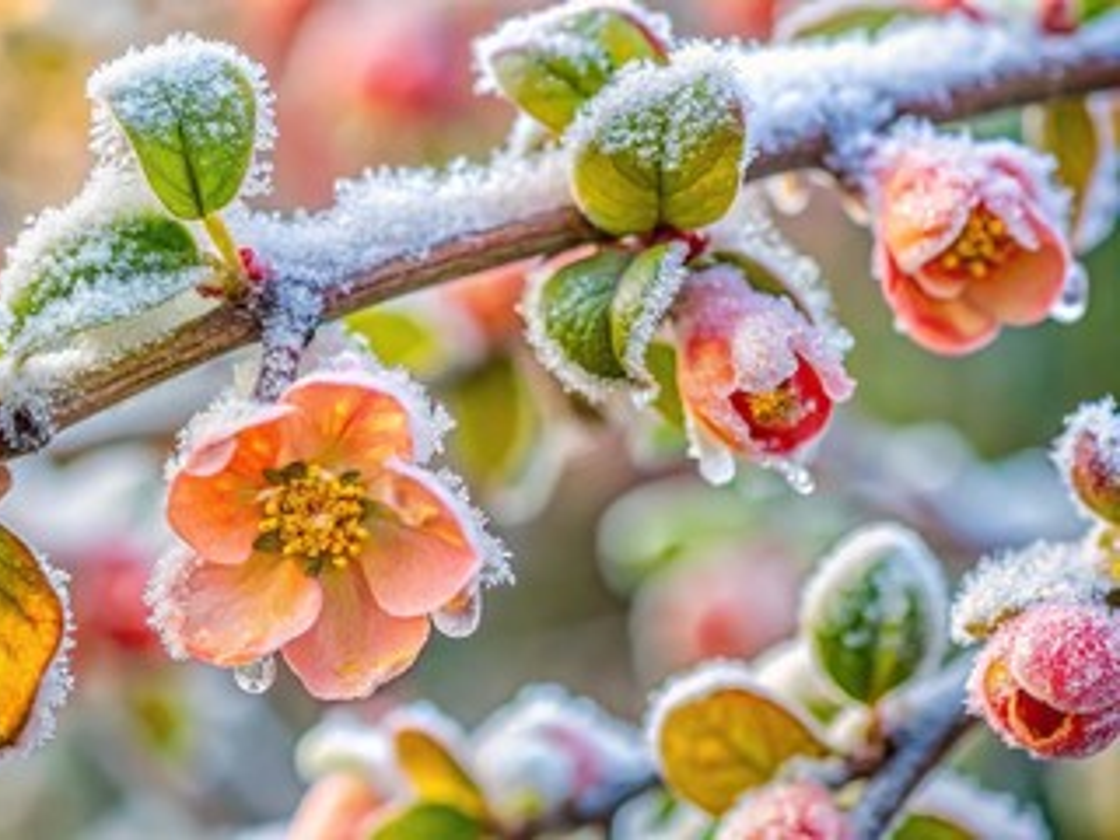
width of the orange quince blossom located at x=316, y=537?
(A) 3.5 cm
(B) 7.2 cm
(A) 3.5 cm

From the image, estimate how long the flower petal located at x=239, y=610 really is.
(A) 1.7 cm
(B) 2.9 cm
(A) 1.7 cm

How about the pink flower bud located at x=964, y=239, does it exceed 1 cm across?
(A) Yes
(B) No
(A) Yes

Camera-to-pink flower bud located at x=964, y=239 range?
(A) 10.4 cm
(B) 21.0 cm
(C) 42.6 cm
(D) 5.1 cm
(C) 42.6 cm

